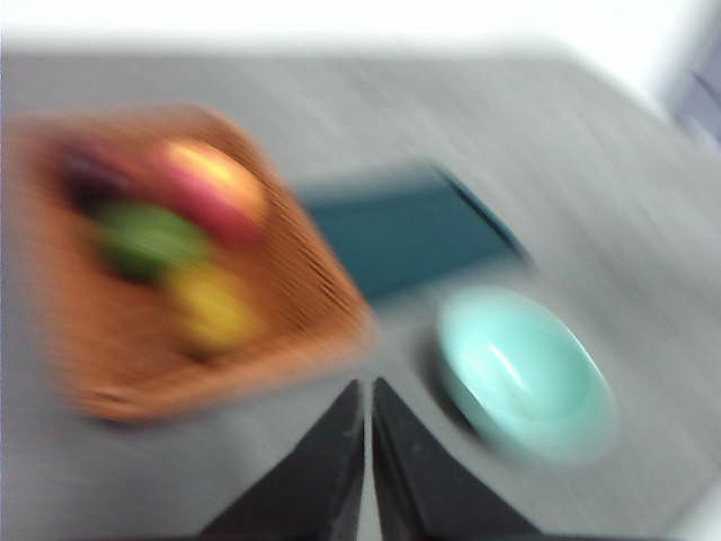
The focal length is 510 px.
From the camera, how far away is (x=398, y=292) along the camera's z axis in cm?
48.1

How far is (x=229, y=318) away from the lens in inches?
14.23

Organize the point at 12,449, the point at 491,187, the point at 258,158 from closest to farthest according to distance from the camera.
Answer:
1. the point at 12,449
2. the point at 258,158
3. the point at 491,187

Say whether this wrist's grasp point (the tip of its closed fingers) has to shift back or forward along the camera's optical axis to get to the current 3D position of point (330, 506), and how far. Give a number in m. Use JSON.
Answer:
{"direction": "back", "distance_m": 0.047}

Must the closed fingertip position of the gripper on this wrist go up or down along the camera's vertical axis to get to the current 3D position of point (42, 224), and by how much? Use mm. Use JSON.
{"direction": "up", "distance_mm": 63}

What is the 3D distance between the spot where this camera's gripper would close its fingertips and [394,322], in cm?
33.6

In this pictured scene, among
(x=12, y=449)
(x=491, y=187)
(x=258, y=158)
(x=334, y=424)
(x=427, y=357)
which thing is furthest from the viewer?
(x=491, y=187)

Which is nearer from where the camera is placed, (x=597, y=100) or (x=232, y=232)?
(x=232, y=232)

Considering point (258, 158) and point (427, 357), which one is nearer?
point (427, 357)

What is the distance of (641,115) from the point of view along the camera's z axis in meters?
0.959

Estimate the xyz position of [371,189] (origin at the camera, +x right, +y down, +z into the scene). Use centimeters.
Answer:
(0.2, -9.6, 59.9)

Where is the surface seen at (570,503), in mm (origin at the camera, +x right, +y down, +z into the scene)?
(145, 167, 371)

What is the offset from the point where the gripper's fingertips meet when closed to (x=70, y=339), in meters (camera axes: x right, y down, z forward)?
(-0.181, 0.012, 0.186)

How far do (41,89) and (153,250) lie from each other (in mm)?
360

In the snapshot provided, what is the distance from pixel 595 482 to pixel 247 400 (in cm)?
26.8

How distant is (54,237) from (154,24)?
482mm

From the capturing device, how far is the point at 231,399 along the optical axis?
374 millimetres

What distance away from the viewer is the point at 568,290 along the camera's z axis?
54.7 centimetres

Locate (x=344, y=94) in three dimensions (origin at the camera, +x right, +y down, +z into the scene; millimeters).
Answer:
(-37, -262, 758)

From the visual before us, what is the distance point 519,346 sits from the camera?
1.471 feet

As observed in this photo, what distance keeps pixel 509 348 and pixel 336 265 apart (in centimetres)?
17.4

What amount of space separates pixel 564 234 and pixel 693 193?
1.015 feet

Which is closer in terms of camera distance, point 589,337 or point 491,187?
point 589,337

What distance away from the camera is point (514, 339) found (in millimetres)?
449

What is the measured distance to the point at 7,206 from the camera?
18.02 inches

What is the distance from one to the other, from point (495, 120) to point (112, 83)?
54.6 cm

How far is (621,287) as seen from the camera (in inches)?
22.49
